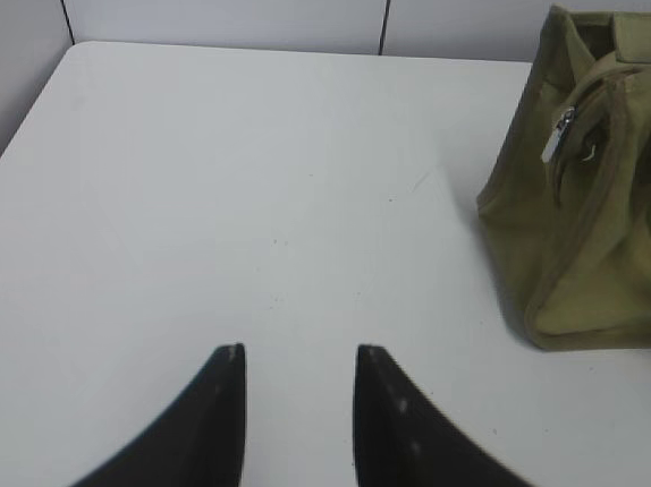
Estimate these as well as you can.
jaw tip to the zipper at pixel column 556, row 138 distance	11.6 inches
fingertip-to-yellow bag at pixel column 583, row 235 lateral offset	6.7 inches right
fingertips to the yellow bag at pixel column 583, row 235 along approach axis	8.4 inches
